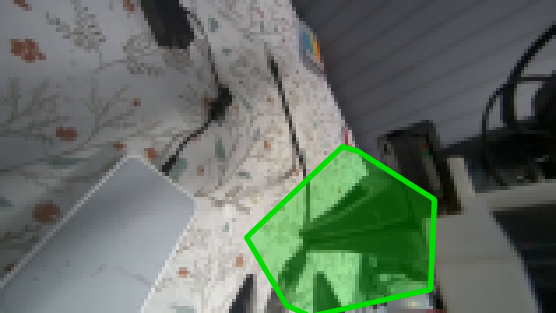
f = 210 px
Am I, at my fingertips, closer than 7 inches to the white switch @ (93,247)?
Yes
